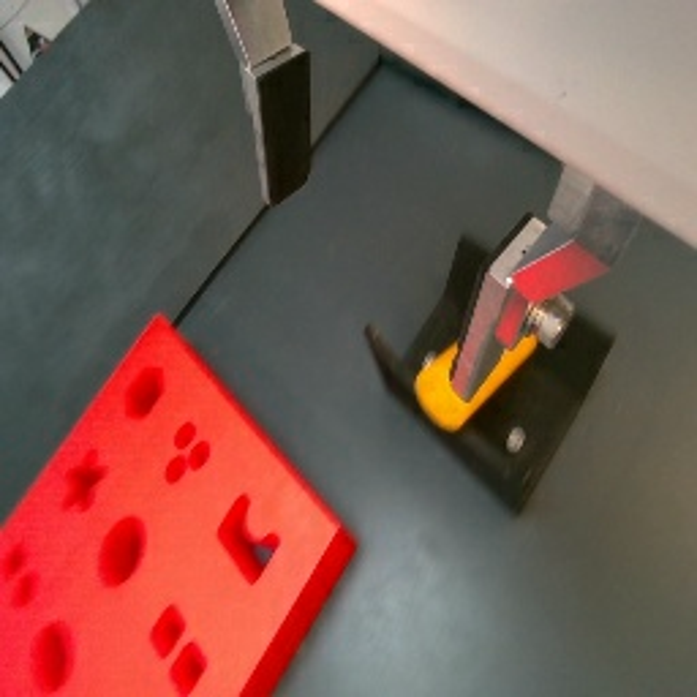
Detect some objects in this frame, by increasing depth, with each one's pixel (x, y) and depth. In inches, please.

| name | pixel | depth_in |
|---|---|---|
| yellow plastic part | [434, 390] | 10.0 |
| black metal bracket | [513, 439] | 11.5 |
| red shape sorting board | [167, 548] | 11.8 |

